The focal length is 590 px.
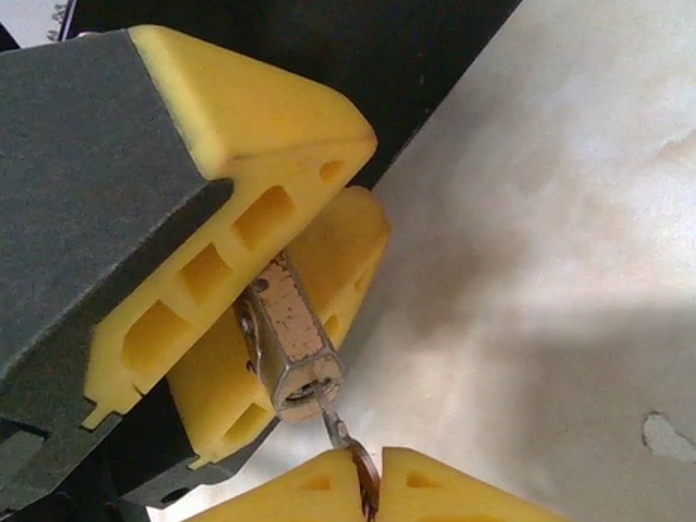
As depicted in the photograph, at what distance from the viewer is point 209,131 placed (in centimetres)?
8.0

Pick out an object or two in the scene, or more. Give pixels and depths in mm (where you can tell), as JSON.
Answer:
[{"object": "padlock", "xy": [288, 344], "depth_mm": 93}, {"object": "key", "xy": [342, 429]}]

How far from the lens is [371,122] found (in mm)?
151

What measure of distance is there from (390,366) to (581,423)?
0.06m

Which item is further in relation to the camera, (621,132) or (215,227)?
(621,132)

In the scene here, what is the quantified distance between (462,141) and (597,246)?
0.05 metres

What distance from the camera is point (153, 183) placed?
7.7 centimetres

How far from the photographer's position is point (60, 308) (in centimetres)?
6.9

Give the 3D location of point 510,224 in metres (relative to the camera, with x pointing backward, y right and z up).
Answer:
(-0.119, 0.033, 0.007)

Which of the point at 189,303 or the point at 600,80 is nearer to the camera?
the point at 189,303

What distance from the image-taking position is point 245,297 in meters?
0.10

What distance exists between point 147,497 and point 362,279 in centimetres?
5.9

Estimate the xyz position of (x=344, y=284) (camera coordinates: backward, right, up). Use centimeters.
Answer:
(-11.8, -0.1, -0.5)

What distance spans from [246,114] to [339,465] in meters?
0.05

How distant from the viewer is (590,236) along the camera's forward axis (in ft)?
0.33

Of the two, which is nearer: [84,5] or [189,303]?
[189,303]

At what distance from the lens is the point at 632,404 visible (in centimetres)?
8.8

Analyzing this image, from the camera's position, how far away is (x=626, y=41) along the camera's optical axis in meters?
0.10
